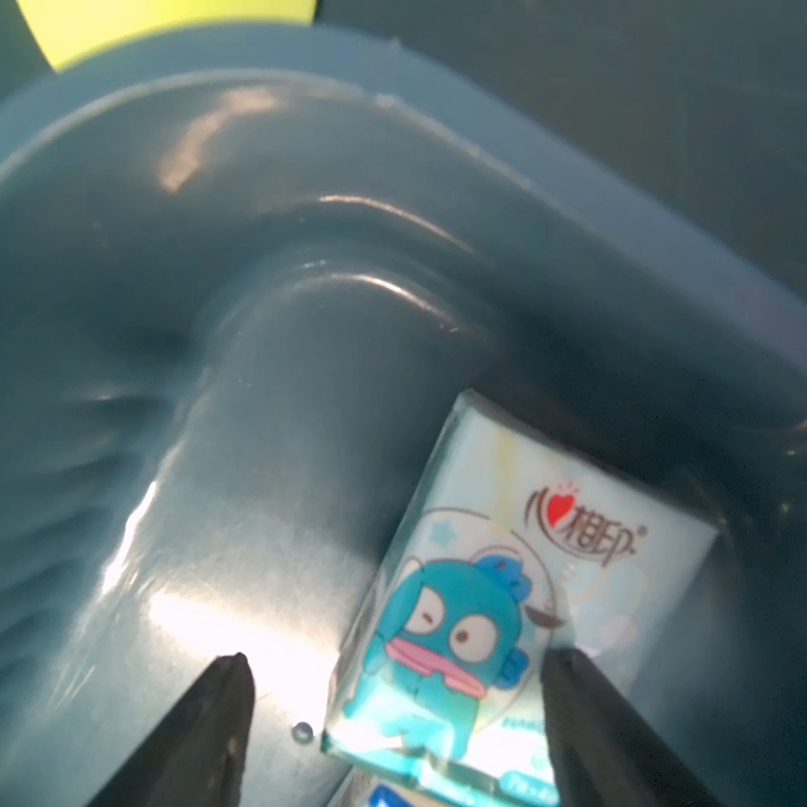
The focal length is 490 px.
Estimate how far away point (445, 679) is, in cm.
8.7
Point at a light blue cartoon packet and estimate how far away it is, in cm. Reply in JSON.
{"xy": [538, 554], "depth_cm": 8.2}
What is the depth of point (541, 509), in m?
0.081
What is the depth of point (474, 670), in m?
0.086
